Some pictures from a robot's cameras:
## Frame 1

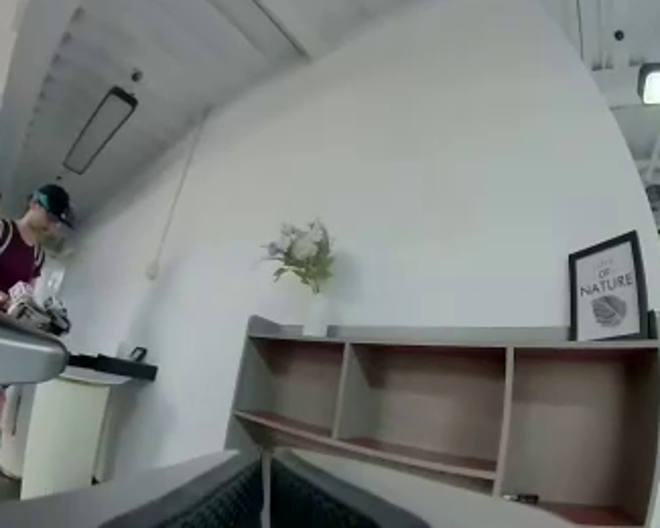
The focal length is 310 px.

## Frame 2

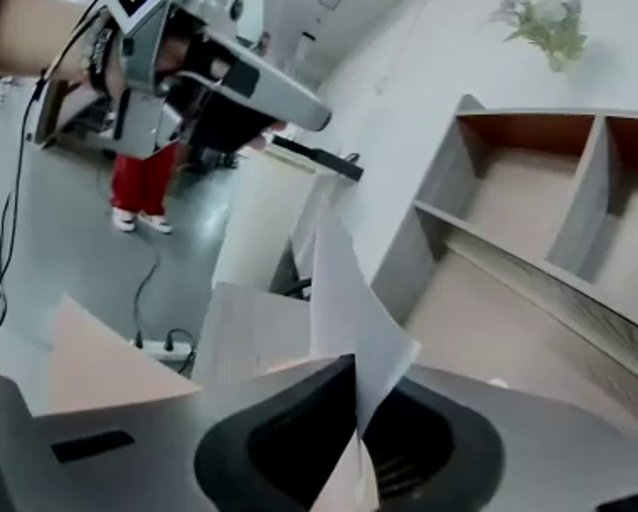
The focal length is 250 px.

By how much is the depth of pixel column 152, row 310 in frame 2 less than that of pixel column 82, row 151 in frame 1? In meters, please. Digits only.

1.01

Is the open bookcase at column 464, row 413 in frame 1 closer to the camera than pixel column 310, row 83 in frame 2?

yes

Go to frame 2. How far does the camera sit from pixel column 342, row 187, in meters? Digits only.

1.43

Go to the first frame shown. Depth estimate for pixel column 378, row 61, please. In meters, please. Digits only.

1.26

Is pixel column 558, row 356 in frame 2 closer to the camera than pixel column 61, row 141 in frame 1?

yes

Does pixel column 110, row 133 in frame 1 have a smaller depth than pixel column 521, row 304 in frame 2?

no

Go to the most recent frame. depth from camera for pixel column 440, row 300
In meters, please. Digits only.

0.55

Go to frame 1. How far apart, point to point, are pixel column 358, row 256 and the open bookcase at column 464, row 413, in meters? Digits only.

0.50

